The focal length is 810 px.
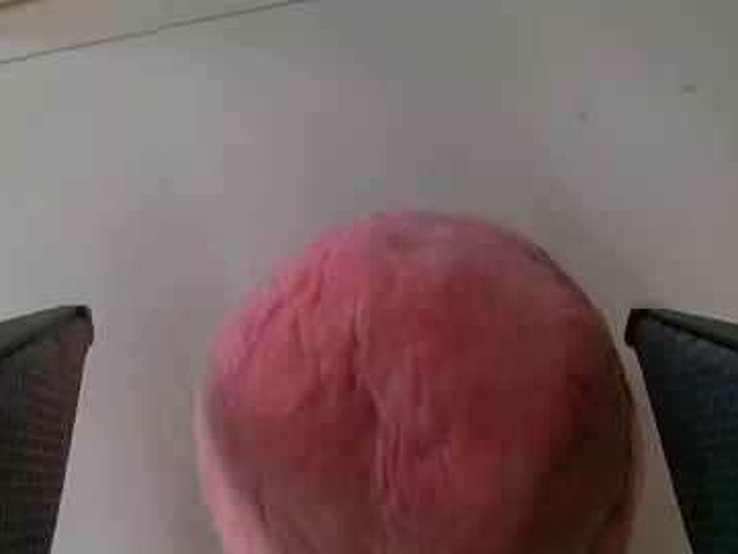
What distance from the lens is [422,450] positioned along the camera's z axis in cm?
9.0

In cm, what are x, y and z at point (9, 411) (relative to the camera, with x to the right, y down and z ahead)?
(-3.4, 1.3, 7.3)

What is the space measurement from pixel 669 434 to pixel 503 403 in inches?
0.74

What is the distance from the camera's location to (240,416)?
0.099m

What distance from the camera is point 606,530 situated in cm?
9.9

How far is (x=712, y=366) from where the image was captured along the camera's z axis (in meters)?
0.086

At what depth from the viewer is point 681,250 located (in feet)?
0.519

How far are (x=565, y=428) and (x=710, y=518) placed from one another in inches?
0.66

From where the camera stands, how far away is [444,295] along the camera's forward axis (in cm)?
9.4

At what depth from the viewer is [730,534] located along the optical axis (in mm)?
83

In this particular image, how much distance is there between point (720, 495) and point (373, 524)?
0.118 feet

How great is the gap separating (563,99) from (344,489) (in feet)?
0.384

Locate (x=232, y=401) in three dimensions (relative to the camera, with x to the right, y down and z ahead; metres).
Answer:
(-0.017, 0.016, 0.101)

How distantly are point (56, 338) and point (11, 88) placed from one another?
0.441 ft

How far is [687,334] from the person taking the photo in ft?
0.295

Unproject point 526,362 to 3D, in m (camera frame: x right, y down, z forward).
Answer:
(0.018, 0.010, 0.093)

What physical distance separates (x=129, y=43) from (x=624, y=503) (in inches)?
6.42

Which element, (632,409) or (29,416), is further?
(632,409)

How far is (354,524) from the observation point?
93 millimetres
